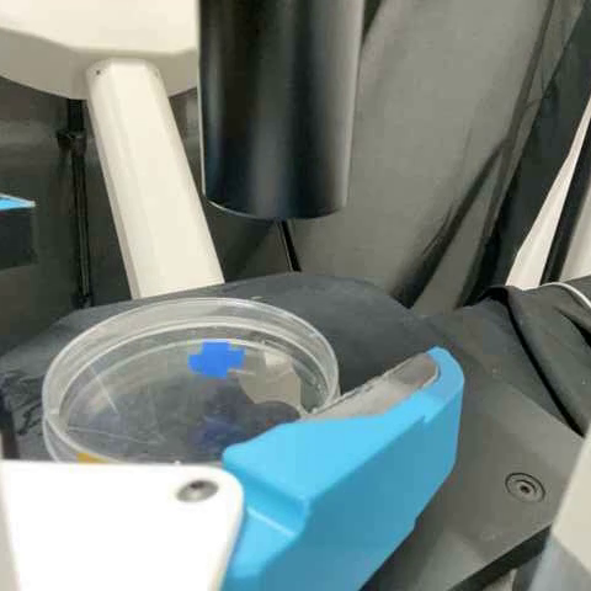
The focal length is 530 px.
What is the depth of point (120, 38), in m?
0.30
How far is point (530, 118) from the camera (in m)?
0.82
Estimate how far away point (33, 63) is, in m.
0.29
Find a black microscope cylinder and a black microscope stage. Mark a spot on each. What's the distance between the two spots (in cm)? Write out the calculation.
Black microscope cylinder: at (277, 111), depth ≈ 14.3 cm
Black microscope stage: at (494, 424), depth ≈ 20.3 cm
Offset in the image plane ≈ 12.1 cm
Depth offset = 20.3 − 14.3 = 6.0 cm
Distance = √(offset in the image plane² + depth offset²) = √(12.1² + 6.0²) = 13.5 cm
